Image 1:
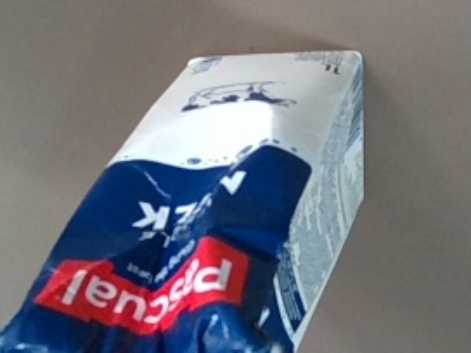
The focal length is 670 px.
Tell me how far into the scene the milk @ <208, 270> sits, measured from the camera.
13.9 cm
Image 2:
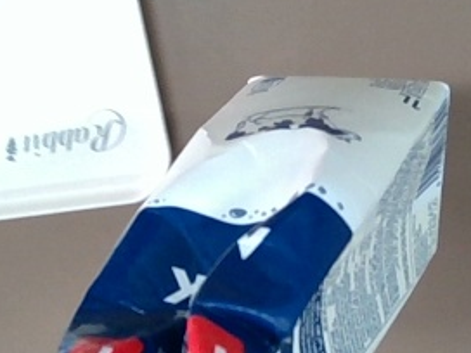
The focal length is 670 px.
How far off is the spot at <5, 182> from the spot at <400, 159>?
34.1 cm
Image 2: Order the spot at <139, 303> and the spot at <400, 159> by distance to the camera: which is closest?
the spot at <139, 303>
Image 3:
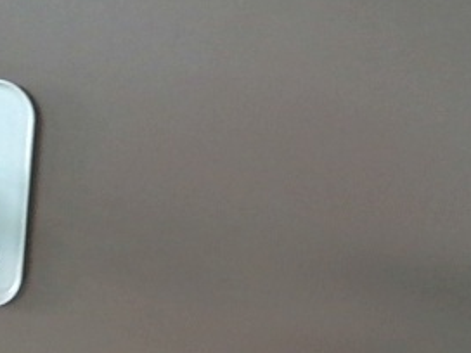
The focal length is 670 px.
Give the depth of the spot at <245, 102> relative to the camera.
61.0 cm
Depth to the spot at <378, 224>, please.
61.3 cm
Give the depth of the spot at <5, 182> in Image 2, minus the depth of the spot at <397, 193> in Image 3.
-13.7 cm
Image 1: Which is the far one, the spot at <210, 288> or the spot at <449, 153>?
the spot at <449, 153>
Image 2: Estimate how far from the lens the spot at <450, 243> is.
44.6 cm
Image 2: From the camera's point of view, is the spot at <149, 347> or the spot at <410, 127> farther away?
the spot at <410, 127>
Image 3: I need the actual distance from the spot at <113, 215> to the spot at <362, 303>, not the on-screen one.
25.0 cm
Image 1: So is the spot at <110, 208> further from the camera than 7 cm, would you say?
yep
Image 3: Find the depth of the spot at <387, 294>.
62.1 cm
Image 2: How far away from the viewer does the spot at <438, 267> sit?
45.3 cm
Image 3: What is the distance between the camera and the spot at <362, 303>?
62.5 cm
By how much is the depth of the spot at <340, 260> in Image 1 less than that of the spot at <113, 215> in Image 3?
31.5 cm
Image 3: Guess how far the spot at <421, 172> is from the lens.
60.3 cm
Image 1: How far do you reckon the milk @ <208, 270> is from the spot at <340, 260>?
19.3 cm
